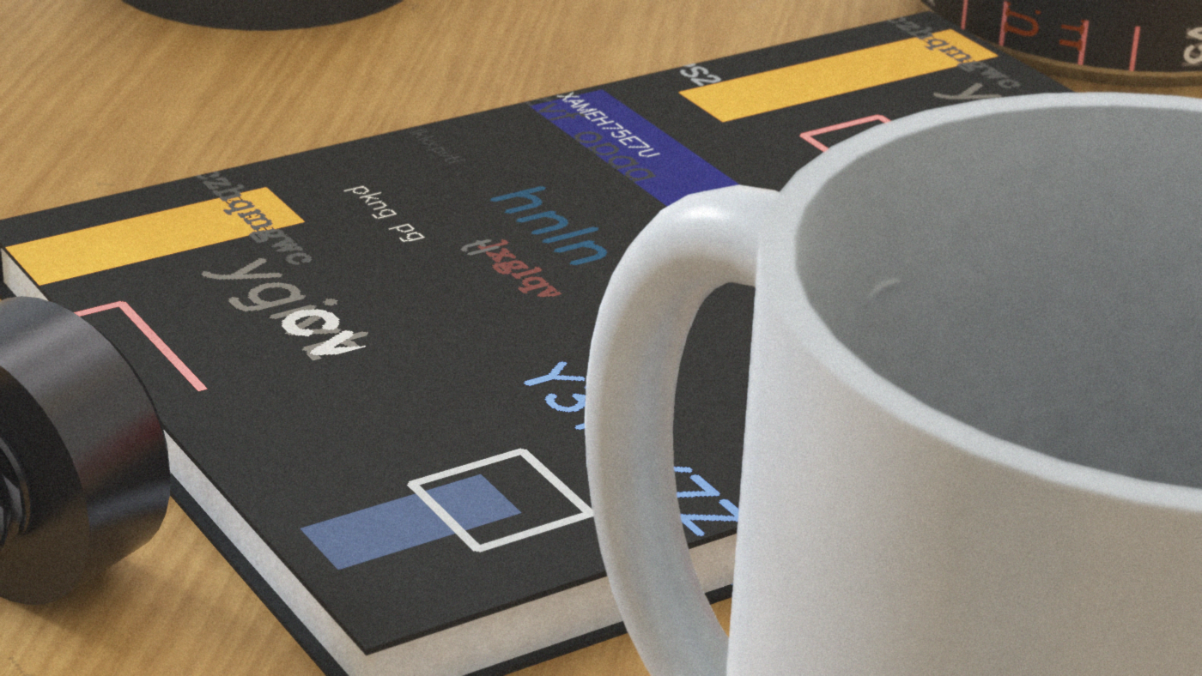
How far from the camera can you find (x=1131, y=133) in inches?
10.30

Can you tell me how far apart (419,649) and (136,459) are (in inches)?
1.74

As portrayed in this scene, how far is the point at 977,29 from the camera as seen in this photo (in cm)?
51.9

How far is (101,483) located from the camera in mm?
337

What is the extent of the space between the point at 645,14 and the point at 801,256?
30.1cm

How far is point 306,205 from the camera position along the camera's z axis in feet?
1.418

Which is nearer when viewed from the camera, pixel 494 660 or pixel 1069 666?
pixel 1069 666

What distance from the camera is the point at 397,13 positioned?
0.532 m

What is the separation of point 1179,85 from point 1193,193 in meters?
0.258

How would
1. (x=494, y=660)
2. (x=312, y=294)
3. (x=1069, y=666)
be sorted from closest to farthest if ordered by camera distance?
(x=1069, y=666) → (x=494, y=660) → (x=312, y=294)

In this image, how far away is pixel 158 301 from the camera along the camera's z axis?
40.3cm

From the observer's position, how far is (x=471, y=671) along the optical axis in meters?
0.342

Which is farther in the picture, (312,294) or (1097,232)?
(312,294)

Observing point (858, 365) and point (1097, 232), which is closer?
point (858, 365)

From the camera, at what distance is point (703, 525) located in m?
0.355

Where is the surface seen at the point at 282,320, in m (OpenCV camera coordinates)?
(-0.048, -0.003, 0.399)

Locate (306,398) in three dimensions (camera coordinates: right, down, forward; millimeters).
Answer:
(-42, 9, 380)

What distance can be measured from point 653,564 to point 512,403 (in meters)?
0.086

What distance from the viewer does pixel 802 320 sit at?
0.220m

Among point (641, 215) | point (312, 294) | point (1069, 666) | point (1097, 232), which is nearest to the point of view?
point (1069, 666)

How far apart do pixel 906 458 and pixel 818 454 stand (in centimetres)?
1.1

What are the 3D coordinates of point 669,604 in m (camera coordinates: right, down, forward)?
(0.008, 0.030, 0.299)

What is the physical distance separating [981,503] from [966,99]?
0.281 metres
